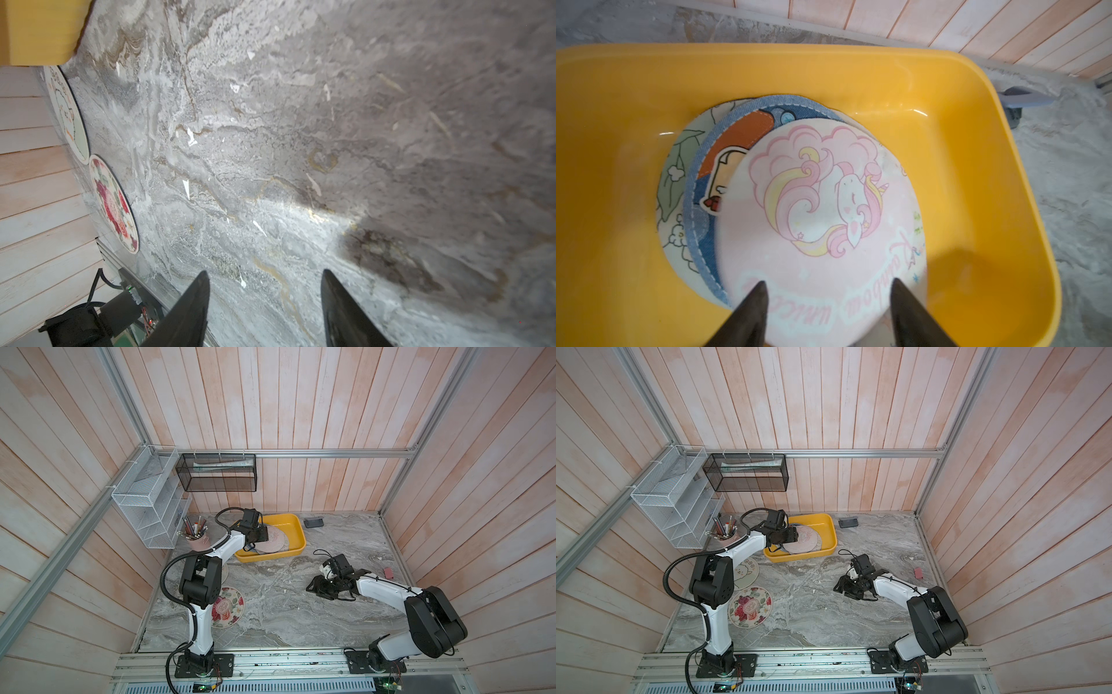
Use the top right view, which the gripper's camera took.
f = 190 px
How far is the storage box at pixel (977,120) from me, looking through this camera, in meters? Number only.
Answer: 0.20
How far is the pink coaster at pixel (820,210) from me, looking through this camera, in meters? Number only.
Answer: 0.16
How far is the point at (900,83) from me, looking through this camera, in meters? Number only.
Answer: 0.19
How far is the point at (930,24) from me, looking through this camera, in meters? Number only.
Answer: 0.27
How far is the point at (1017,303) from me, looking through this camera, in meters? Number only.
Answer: 0.18
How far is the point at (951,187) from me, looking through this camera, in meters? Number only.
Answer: 0.23
